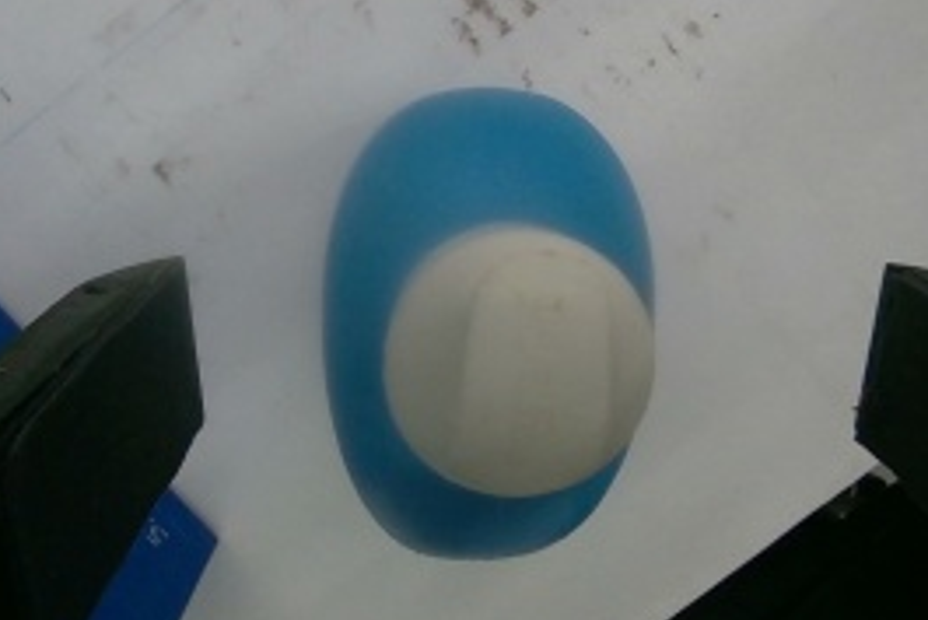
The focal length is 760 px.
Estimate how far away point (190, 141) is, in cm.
26.6
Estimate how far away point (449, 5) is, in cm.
26.7
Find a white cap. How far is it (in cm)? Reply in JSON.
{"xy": [516, 355], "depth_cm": 8.3}
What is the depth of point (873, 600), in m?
0.42
